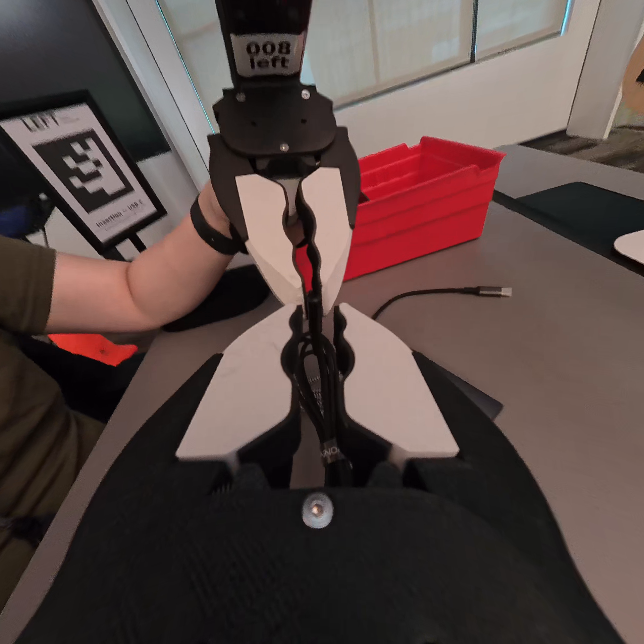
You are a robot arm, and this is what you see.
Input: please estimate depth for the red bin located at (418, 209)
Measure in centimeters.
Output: The depth is 32.8cm.
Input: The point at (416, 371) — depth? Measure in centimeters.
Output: Close to 8.7cm.
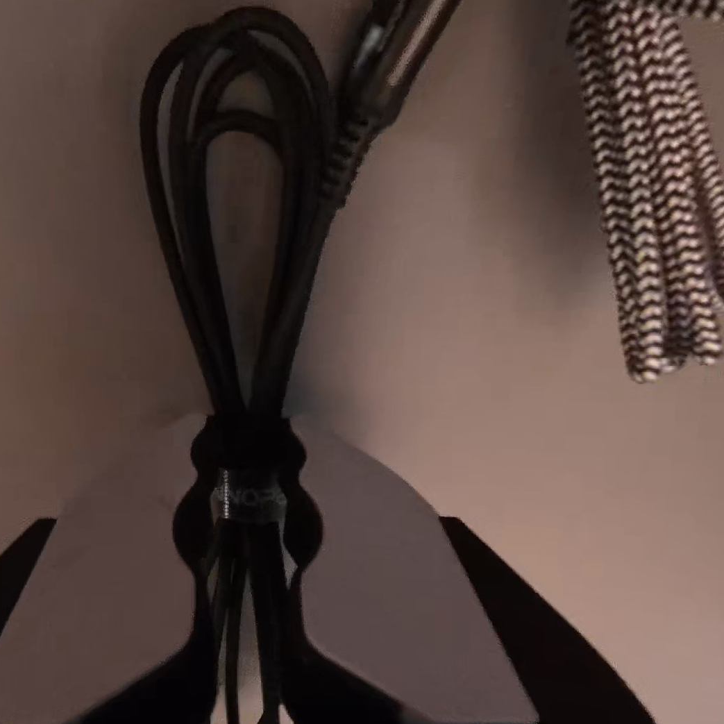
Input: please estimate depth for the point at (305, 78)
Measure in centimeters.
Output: The depth is 13.1cm.
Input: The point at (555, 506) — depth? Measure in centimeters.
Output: Close to 16.2cm.
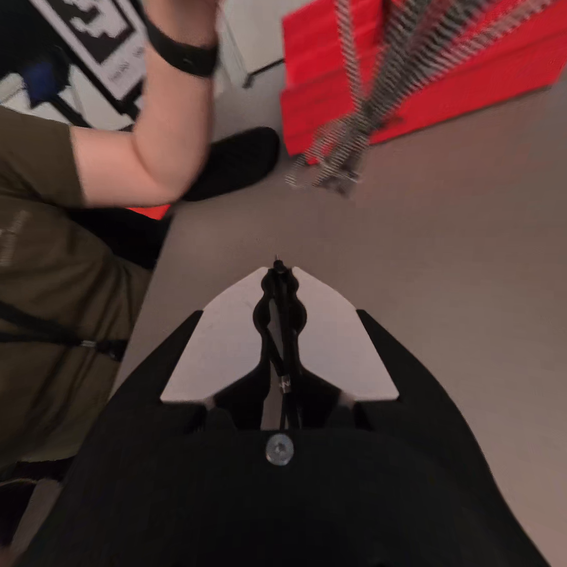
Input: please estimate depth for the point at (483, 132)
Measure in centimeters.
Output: The depth is 25.5cm.
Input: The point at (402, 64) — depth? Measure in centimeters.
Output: Close to 9.0cm.
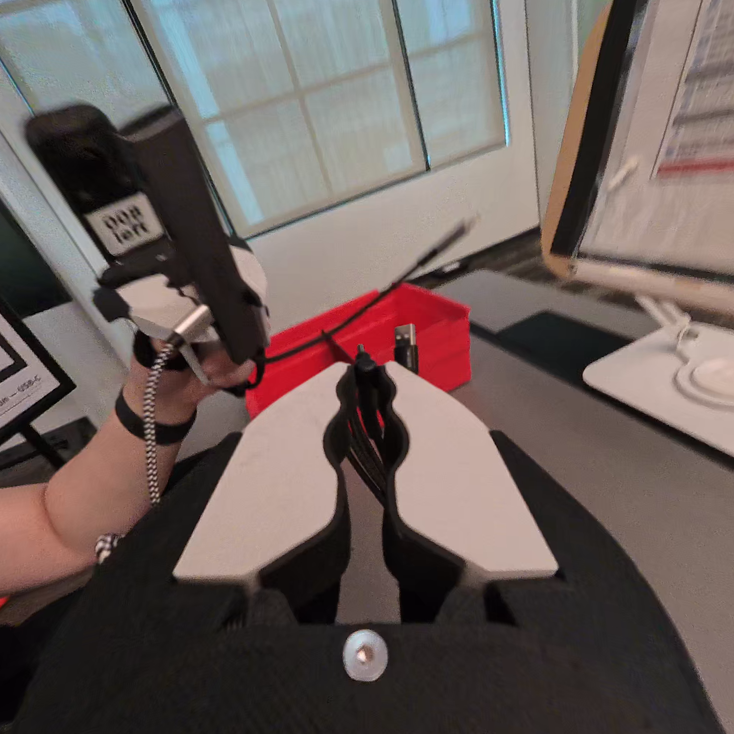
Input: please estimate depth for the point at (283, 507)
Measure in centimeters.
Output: The depth is 7.4cm.
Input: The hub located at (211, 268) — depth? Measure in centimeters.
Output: Close to 16.3cm.
